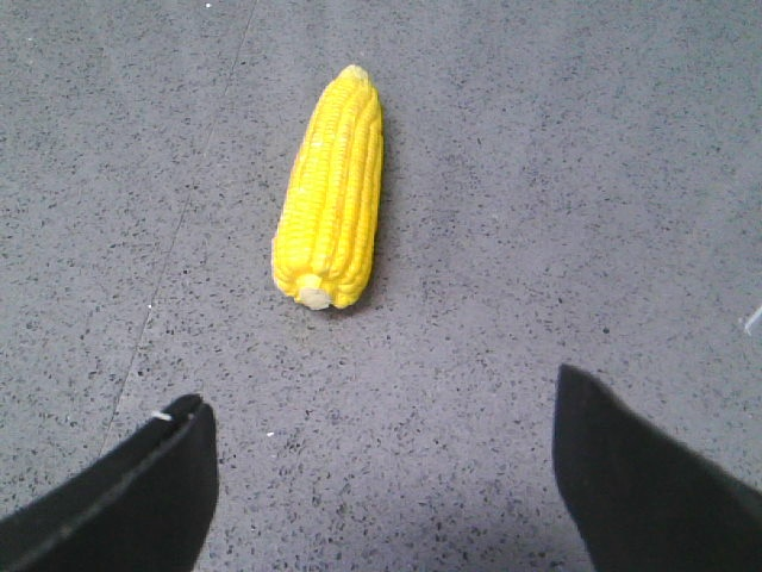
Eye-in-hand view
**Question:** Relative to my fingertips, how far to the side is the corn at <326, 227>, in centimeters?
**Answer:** left 2.9

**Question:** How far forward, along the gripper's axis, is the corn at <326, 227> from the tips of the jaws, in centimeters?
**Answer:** 17.5

